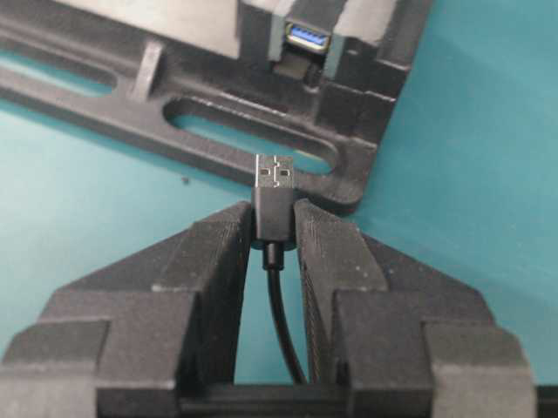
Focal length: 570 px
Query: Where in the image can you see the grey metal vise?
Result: (217, 131)
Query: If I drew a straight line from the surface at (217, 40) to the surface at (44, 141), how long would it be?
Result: 85 millimetres.
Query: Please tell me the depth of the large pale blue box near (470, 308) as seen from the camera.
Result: No large pale blue box in view.
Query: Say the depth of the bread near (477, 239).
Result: Not in this picture.
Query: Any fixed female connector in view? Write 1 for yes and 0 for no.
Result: 1
